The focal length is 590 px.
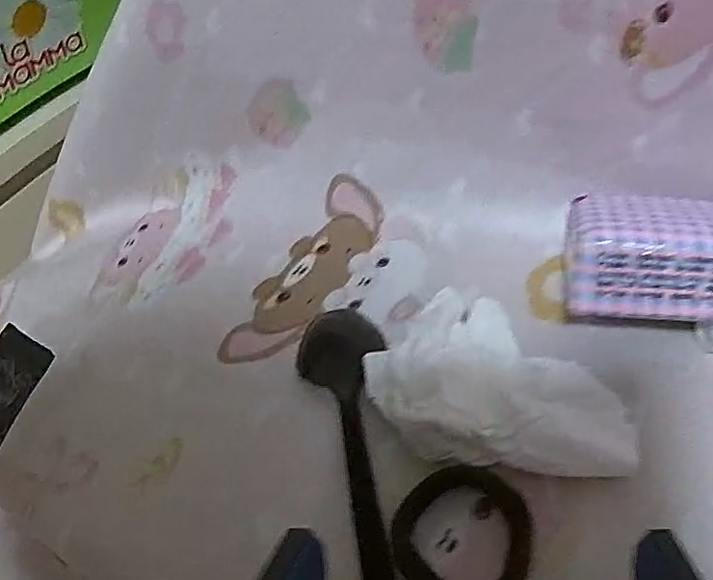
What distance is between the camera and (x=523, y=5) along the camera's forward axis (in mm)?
181

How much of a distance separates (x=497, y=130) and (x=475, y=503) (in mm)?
137

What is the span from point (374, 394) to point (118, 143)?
7.37 inches

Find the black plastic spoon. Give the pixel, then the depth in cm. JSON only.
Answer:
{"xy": [356, 456], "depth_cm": 15.9}

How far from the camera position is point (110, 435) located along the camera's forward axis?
188mm

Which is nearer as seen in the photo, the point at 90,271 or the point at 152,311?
the point at 152,311

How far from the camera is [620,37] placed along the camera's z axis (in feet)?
0.563

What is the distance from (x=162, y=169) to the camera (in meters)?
0.278

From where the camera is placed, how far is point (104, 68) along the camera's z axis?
23.9cm

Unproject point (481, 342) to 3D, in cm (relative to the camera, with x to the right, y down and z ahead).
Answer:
(3.7, 1.6, 17.4)

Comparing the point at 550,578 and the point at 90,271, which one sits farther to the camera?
the point at 90,271

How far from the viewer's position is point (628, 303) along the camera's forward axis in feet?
0.520

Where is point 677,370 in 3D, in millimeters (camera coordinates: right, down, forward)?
(98, 23, 161)

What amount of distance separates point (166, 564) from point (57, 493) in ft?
0.184

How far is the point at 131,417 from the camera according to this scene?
0.631 ft

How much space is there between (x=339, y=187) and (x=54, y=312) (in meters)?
0.144

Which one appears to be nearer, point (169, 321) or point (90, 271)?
point (169, 321)

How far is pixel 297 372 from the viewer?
0.629 ft
